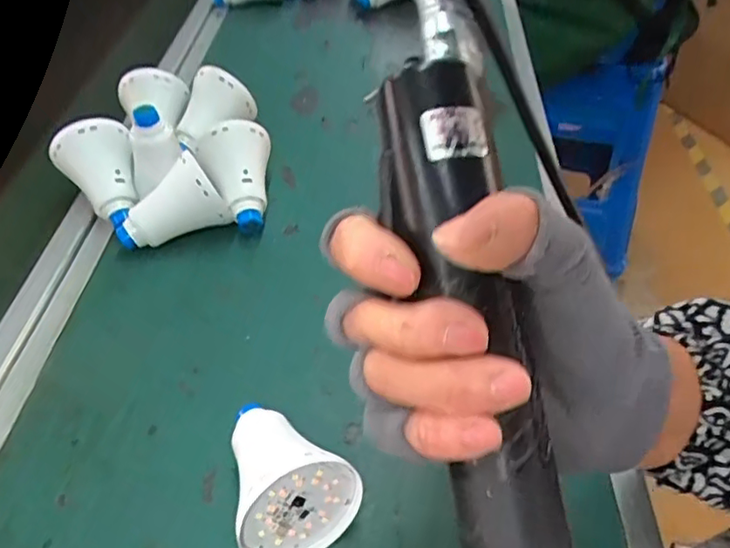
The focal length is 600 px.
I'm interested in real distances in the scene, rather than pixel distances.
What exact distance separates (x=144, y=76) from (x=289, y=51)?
248 millimetres

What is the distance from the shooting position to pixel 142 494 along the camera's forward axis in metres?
0.34

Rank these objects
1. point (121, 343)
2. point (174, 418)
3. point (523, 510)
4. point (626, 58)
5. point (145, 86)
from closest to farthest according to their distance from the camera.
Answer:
point (523, 510)
point (174, 418)
point (121, 343)
point (145, 86)
point (626, 58)

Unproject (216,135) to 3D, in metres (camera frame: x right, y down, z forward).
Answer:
(-0.121, -0.113, 0.489)

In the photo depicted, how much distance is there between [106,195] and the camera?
0.49 meters

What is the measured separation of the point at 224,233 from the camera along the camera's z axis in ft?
1.61

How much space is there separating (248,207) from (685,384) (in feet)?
1.12

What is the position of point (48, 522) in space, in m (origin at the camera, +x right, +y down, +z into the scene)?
(-0.174, 0.136, 0.329)

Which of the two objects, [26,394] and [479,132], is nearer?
[479,132]

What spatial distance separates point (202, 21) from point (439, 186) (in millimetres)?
643

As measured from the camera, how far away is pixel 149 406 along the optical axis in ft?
1.26

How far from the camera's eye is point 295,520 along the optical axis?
0.31 m

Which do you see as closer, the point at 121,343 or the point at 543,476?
the point at 543,476

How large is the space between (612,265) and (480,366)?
1.40 metres

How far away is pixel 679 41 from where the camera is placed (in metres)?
1.09

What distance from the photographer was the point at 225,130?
1.599 feet

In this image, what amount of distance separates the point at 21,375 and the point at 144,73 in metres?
0.30

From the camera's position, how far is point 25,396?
15.31 inches

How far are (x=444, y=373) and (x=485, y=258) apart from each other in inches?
1.39

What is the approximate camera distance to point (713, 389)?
0.24 meters

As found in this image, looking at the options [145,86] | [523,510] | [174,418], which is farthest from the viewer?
[145,86]

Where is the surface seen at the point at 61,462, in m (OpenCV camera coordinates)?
(-0.181, 0.112, 0.356)

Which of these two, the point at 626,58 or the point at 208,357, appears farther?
the point at 626,58
